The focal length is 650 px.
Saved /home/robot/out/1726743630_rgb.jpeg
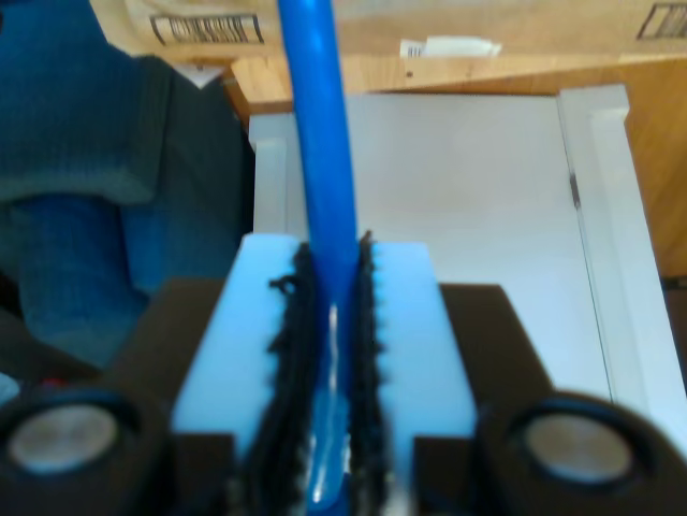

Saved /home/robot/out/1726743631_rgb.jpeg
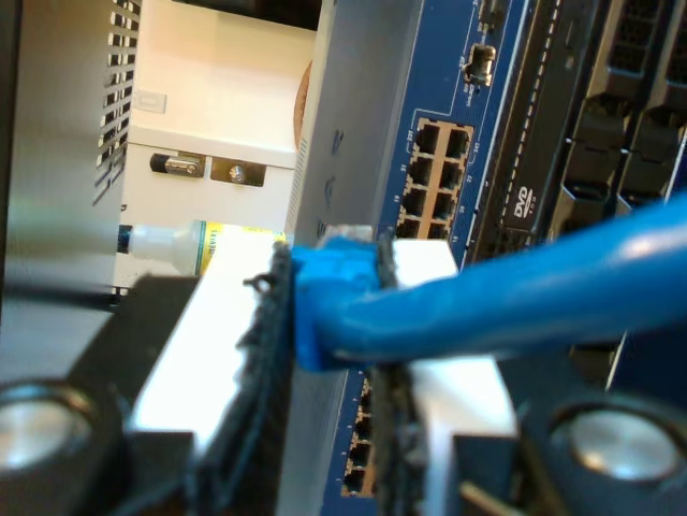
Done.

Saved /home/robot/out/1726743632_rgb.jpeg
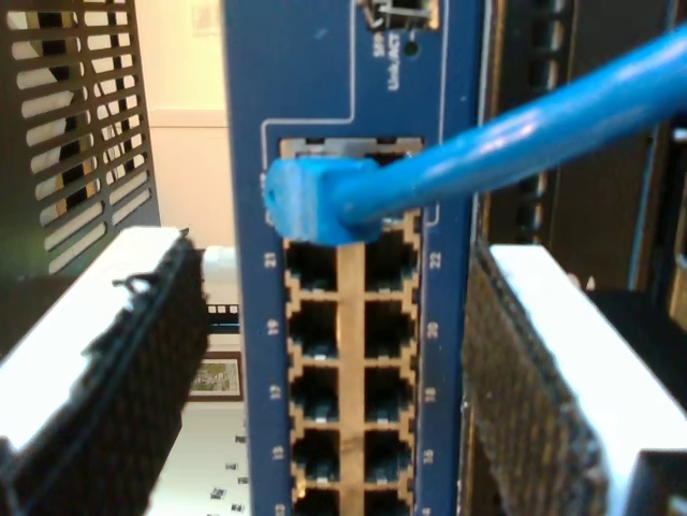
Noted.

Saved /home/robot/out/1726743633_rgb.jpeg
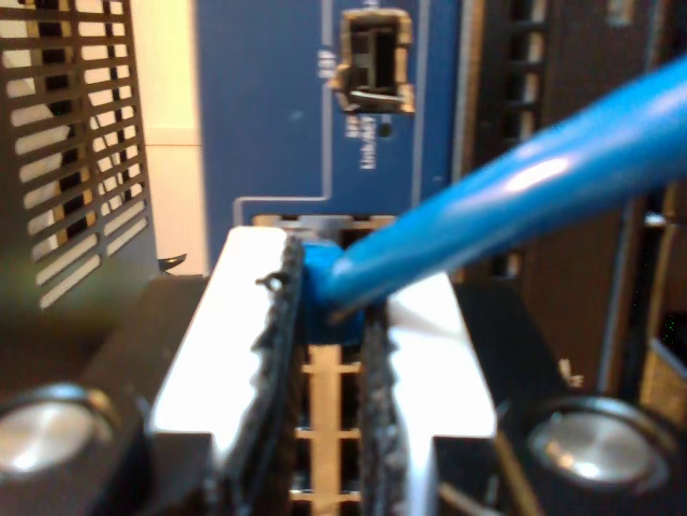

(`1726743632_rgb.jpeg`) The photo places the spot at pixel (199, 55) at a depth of 7 ft.
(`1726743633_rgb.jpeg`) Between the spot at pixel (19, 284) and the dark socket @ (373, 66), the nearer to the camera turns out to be the dark socket @ (373, 66).
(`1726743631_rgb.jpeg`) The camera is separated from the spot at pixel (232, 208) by 9 ft.
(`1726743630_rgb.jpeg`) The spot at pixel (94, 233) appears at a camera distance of 4 ft.
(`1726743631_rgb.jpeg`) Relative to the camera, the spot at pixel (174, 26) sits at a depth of 8 ft.
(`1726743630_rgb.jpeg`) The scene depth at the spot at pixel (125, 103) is 4 ft.
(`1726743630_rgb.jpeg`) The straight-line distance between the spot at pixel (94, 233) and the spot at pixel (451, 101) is 4 ft.
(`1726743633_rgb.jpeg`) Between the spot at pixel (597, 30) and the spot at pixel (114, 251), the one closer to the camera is the spot at pixel (597, 30).
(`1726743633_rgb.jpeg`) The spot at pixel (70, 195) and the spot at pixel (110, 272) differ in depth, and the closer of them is the spot at pixel (70, 195).
